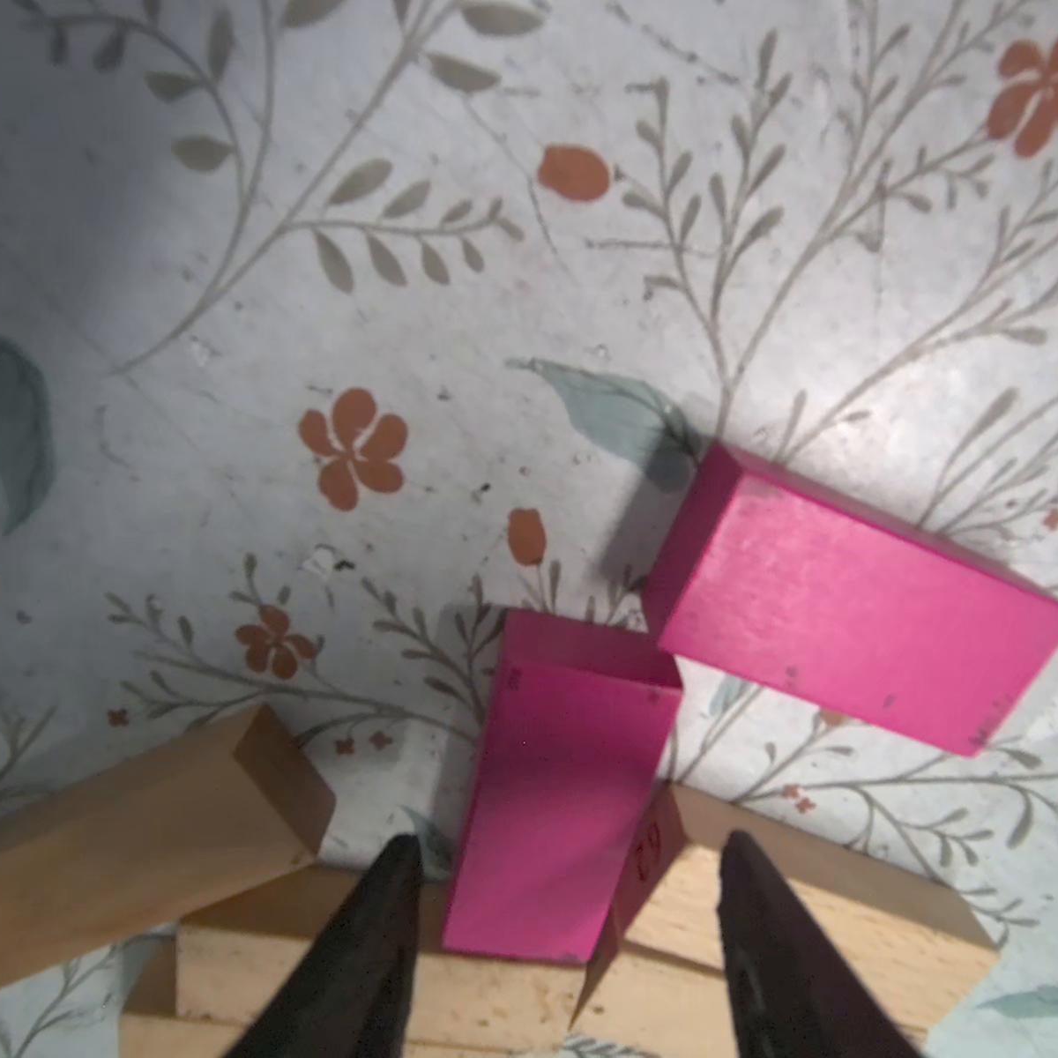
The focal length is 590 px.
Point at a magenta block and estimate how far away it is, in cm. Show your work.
Position in the image: (804, 592)
Edges: (816, 704), (896, 520)
Apparent size = √((896 − 816)² + (704 − 520)²) = 201 px
Actual size ≈ 2.9 cm
Distance = focal length × actual size / apparent size = 590 × 2.9 / 201 = 8.5 cm
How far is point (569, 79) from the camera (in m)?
0.07
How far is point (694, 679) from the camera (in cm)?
10.8
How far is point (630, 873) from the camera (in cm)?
11.7
